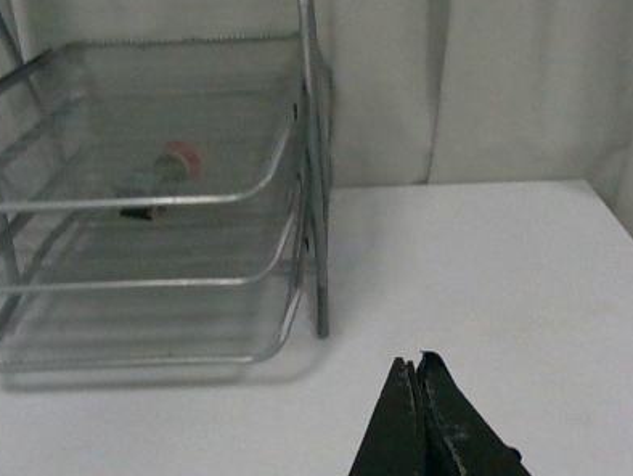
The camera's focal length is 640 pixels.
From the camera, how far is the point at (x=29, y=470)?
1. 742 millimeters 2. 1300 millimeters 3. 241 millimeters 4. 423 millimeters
4
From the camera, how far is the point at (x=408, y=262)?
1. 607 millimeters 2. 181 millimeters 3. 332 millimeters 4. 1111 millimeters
1
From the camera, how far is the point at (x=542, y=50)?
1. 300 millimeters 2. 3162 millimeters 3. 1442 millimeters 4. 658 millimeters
4
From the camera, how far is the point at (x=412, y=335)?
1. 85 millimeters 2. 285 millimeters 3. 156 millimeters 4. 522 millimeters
4
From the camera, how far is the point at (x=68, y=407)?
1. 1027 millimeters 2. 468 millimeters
2
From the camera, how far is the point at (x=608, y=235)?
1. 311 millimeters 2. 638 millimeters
2
